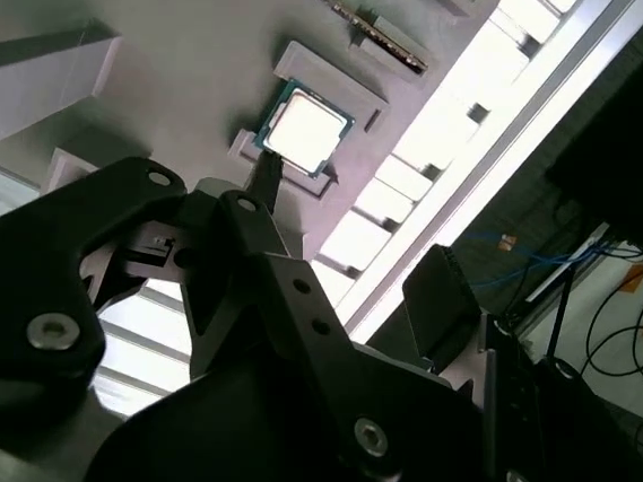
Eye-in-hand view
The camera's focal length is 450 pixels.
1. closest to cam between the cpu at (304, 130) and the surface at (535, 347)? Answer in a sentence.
Measured from the camera, the closer of the cpu at (304, 130) and the surface at (535, 347) is the cpu at (304, 130).
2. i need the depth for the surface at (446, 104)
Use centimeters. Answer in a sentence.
Relative to the camera, the surface at (446, 104) sits at a depth of 23.8 cm.
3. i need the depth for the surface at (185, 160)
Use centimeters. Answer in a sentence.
The surface at (185, 160) sits 23.7 cm from the camera.
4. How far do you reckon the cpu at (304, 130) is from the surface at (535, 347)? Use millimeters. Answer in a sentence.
Taking depth into account, the cpu at (304, 130) and the surface at (535, 347) are 1299 mm apart.
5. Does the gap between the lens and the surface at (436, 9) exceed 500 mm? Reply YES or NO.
NO
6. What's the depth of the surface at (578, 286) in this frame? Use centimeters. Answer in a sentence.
From the lens, the surface at (578, 286) is about 120.7 cm away.
